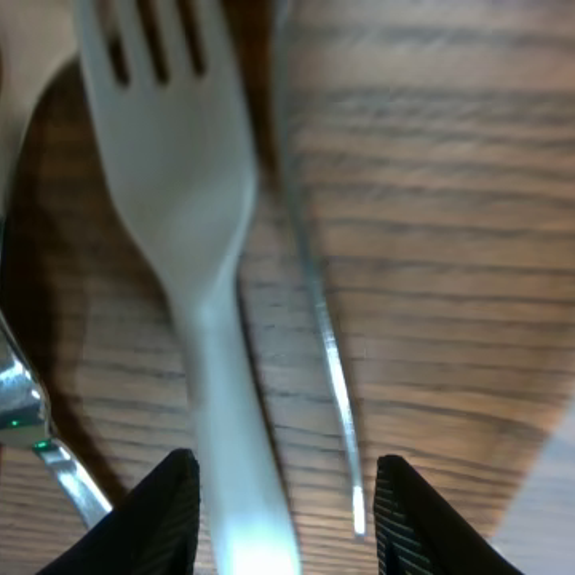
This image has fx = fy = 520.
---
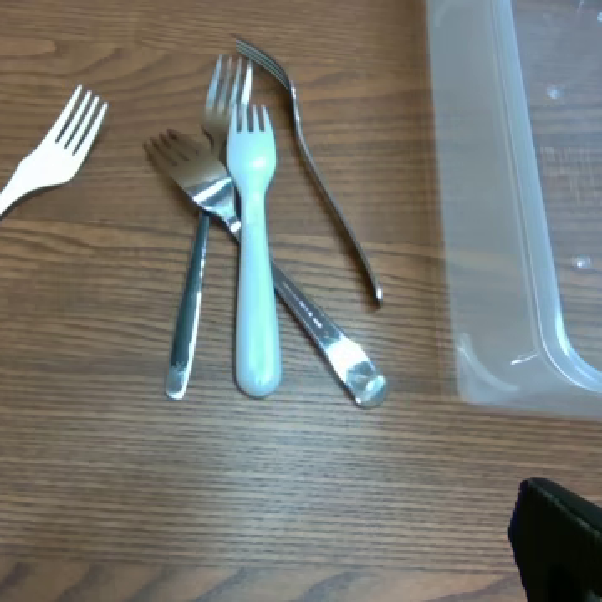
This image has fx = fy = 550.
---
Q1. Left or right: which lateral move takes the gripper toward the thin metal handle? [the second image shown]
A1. left

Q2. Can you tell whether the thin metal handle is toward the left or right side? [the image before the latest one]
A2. left

